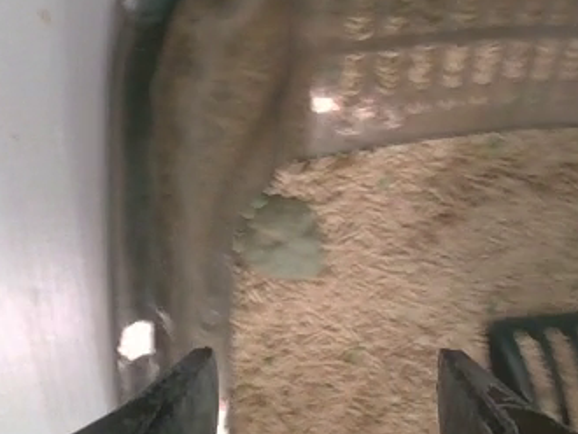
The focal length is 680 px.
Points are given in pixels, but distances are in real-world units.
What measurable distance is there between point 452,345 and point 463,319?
0.044ft

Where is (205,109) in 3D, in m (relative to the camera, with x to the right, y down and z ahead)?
(-0.018, -0.024, 0.158)

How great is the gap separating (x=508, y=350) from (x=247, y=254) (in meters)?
0.100

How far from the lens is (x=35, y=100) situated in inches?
8.77

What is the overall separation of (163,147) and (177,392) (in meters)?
0.072

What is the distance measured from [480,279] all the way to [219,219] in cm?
16.1

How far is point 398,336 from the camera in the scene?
292mm

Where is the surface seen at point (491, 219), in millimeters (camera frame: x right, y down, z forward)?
(84, 1, 280)

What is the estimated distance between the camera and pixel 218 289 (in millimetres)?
175

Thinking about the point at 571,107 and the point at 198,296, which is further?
the point at 571,107

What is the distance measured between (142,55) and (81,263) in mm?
110

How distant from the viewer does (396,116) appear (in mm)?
184

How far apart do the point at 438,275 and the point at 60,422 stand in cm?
16.8

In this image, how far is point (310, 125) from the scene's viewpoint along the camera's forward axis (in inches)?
6.91

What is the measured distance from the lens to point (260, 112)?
0.163 m

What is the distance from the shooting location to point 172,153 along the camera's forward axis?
6.60 inches

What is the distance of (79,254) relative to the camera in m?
0.249

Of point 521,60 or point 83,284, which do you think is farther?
point 83,284

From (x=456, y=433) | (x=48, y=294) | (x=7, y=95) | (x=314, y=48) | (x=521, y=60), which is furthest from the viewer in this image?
(x=48, y=294)

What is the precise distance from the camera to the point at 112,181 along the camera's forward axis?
7.23 inches

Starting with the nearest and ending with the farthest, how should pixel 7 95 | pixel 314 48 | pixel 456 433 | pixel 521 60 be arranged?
pixel 456 433 → pixel 314 48 → pixel 521 60 → pixel 7 95

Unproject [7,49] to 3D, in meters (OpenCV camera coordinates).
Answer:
(-0.084, -0.050, 0.214)

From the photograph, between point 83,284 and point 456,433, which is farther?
point 83,284
